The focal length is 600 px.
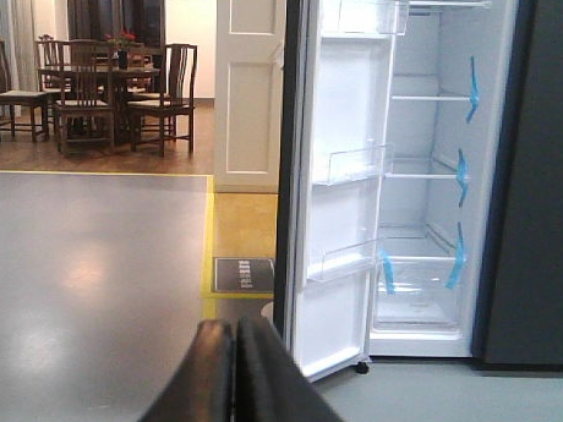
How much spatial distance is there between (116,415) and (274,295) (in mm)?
552

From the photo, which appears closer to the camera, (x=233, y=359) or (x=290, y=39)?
(x=233, y=359)

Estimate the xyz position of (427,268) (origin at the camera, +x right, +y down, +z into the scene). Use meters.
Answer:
(0.473, 0.188, 2.015)

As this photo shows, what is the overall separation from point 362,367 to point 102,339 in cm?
89.4

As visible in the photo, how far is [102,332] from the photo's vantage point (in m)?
2.129

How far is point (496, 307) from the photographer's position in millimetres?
1934

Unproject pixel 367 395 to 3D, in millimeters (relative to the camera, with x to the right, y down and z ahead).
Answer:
(255, 551, 1831)

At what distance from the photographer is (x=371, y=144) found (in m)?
1.715

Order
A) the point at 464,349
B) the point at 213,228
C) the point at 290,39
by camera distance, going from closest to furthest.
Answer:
1. the point at 290,39
2. the point at 464,349
3. the point at 213,228

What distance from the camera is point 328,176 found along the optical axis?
1.542 metres

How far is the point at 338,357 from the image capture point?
1835 mm

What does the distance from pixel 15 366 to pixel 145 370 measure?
16.29 inches

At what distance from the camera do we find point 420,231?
236.3 cm

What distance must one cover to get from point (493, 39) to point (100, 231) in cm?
223.6

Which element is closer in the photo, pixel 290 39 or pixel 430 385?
pixel 290 39

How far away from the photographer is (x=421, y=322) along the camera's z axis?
206.4 cm

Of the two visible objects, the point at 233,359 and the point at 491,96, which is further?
the point at 491,96

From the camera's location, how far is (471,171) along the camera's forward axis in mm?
1987

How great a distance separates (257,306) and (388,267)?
0.645m

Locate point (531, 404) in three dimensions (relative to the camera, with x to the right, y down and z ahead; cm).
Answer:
(73.0, 56.8, 184.9)

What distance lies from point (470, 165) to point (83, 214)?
239.7 centimetres

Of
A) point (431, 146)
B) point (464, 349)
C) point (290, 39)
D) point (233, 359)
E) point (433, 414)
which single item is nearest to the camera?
point (233, 359)

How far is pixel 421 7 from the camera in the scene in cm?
221.9
